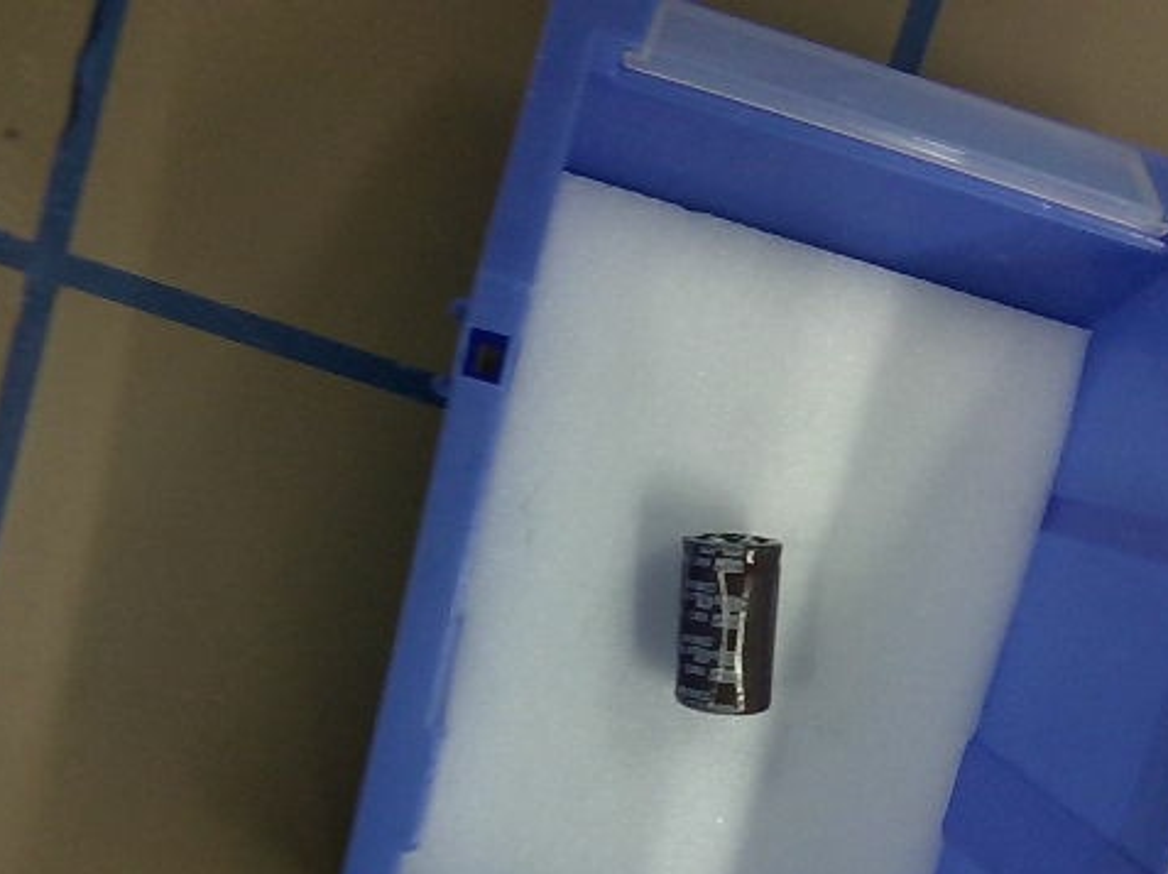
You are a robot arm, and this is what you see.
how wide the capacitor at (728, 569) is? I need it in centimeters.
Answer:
About 2.8 centimeters.
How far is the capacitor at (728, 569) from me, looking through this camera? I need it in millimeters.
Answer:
About 339 millimeters from the camera.
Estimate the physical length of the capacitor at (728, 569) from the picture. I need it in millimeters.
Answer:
It measures roughly 55 millimeters.
